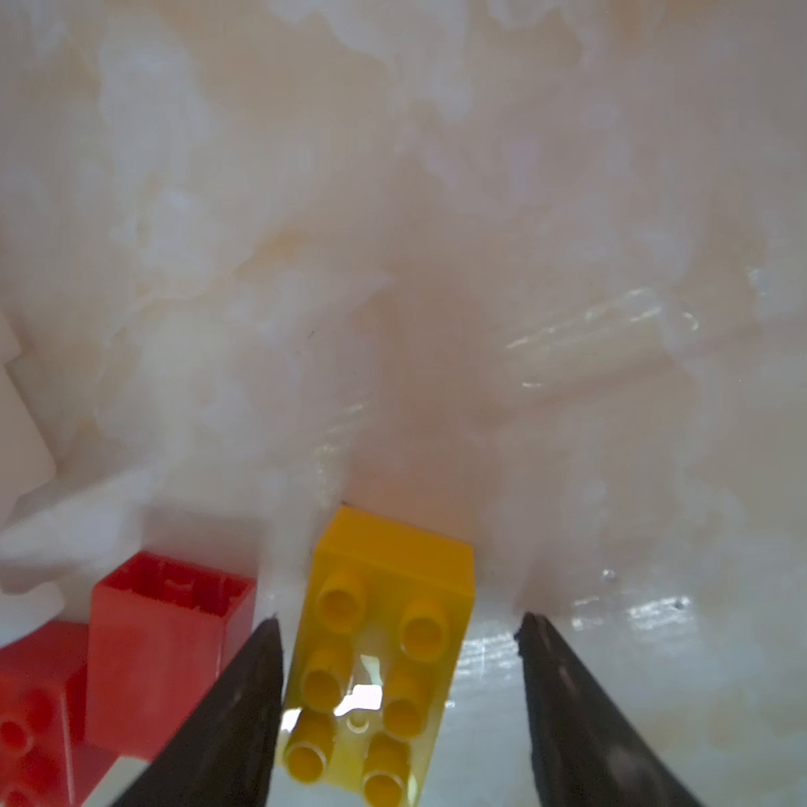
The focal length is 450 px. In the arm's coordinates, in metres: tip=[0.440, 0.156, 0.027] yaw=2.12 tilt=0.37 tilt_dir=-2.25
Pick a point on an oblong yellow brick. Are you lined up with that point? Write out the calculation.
Oblong yellow brick: at (382, 657)
Spot straight below the gripper: (398, 650)
Error right in the picture ≈ -0.001 m
Error up in the picture ≈ 0.004 m
Picture right, in the arm's axes = (cos(yaw), sin(yaw)) = (cos(2.12), sin(2.12)) = (-0.522, 0.853)
Picture up, in the arm's axes = (-sin(yaw), cos(yaw)) = (-0.853, -0.522)
Move = error right × picture right + error up × picture up = -0.001 × (-0.522, 0.853) + 0.004 × (-0.853, -0.522) = (-0.003, -0.003) m
Target = tip + move = (0.440, 0.156) + (-0.003, -0.003) = (0.437, 0.153) m
Distance to move = √((-0.003)² + (-0.003)²) = 0.004 m
Lined up (within 0.02 m)? 0.004 < 0.02, so yes
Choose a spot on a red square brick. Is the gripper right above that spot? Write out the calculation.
Red square brick: at (161, 664)
Spot straight below the gripper: (398, 650)
Error right in the picture ≈ -0.051 m
Error up in the picture ≈ -0.004 m
Picture right, in the arm's axes = (cos(yaw), sin(yaw)) = (cos(2.12), sin(2.12)) = (-0.522, 0.853)
Picture up, in the arm's axes = (-sin(yaw), cos(yaw)) = (-0.853, -0.522)
Move = error right × picture right + error up × picture up = -0.051 × (-0.522, 0.853) + (-0.004) × (-0.853, -0.522) = (0.030, -0.041) m
Target = tip + move = (0.440, 0.156) + (0.030, -0.041) = (0.470, 0.115) m
Distance to move = √(0.030² + (-0.041)²) = 0.051 m
Lined up (within 0.02 m)? 0.051 ≥ 0.02, so no
